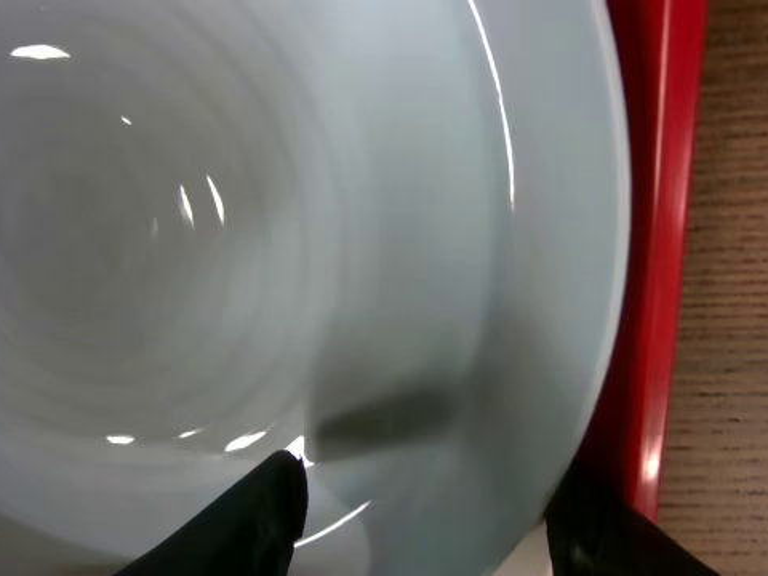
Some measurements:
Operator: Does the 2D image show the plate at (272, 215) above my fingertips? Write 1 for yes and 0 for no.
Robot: 1
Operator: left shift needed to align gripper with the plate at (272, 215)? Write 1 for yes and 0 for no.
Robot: 1
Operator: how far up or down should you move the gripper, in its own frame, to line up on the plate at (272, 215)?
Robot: 0.044m up
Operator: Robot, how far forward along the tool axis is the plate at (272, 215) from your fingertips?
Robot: 0.018m
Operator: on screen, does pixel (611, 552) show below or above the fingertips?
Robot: below
